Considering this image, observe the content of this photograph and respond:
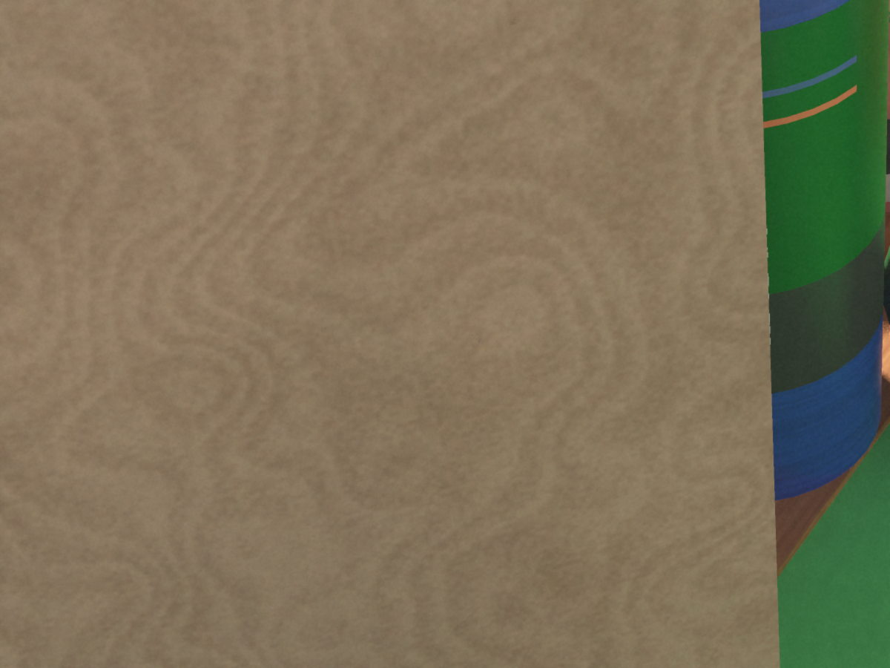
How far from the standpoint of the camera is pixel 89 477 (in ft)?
1.038

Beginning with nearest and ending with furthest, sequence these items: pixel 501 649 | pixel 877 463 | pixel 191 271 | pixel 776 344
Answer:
1. pixel 191 271
2. pixel 501 649
3. pixel 776 344
4. pixel 877 463

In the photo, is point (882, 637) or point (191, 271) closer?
point (191, 271)

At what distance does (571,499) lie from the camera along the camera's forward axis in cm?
34.7

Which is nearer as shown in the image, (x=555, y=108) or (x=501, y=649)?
(x=555, y=108)

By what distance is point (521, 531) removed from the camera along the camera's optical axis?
0.348 m

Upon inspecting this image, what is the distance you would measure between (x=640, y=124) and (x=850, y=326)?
0.750 feet

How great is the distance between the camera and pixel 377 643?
1.172 feet

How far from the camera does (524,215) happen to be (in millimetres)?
305

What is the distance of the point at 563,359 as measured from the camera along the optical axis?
0.325m

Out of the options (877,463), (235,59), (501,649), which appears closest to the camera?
(235,59)

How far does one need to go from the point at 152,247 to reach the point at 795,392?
0.263 meters

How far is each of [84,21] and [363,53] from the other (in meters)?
0.039

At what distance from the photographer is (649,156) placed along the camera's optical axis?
0.304m

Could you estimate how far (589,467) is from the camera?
34.3 cm

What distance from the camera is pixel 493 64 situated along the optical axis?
28.6 cm

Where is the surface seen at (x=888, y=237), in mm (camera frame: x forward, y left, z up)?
(618, -136, 30)

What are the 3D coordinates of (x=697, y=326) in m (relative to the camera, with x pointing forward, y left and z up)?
(0.328, -0.041, 0.001)

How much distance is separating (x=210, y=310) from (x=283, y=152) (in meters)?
0.029

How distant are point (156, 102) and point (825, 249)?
0.826ft

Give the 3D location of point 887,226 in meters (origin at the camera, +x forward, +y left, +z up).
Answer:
(0.621, -0.137, 0.033)

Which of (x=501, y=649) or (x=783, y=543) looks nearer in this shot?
(x=501, y=649)
